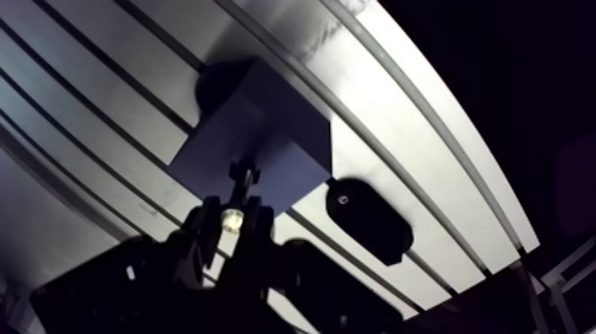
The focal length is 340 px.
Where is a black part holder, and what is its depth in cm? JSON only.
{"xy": [368, 218], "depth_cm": 28.7}
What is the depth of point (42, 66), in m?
0.240
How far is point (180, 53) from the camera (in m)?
0.236
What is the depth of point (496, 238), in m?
0.312
